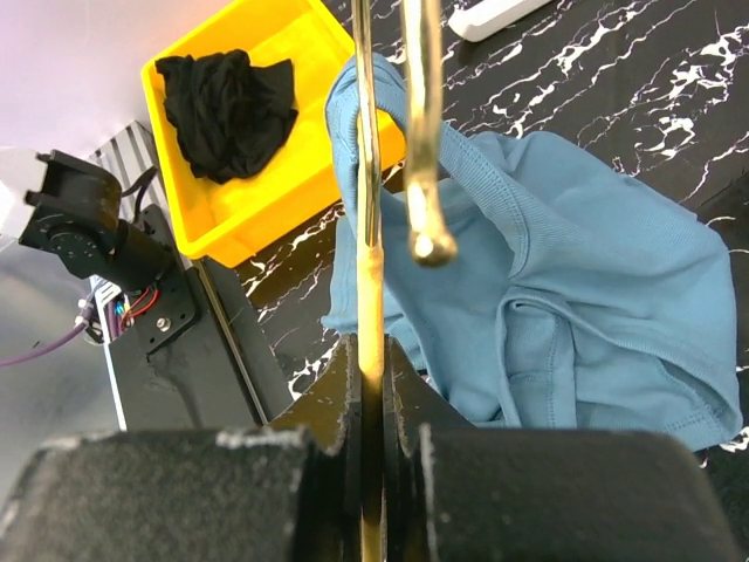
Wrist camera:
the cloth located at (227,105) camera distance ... 508 millimetres
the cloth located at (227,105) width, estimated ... 155 millimetres
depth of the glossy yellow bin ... 415 millimetres
